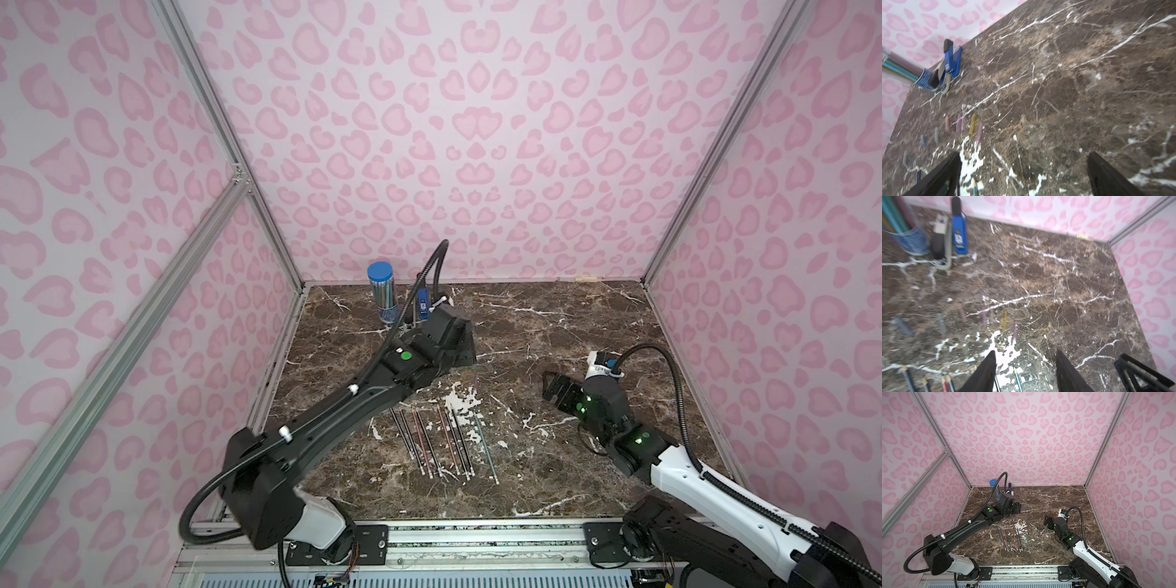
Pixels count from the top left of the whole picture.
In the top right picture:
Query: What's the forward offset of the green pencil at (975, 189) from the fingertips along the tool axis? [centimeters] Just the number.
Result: 8.1
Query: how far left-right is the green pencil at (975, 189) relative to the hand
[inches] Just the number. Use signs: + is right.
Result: -3.7
